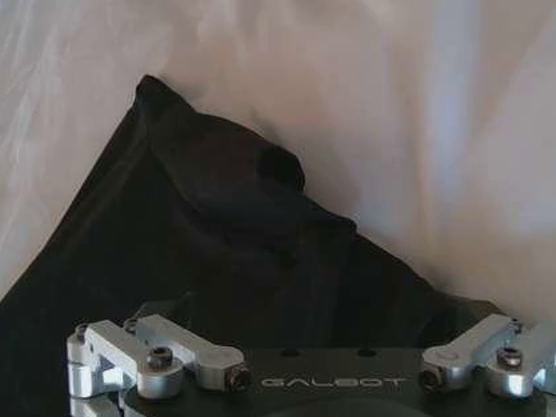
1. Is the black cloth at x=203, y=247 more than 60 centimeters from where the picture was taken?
no
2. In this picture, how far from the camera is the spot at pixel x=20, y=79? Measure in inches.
Looks like 29.0 inches.
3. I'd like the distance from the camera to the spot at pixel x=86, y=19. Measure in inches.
About 23.9 inches from the camera.
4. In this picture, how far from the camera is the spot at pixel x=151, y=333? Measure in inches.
5.8 inches.
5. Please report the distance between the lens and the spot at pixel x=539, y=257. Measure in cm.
Somewhere near 16.3 centimeters.
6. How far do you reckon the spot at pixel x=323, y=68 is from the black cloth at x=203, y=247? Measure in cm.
About 11.1 centimeters apart.
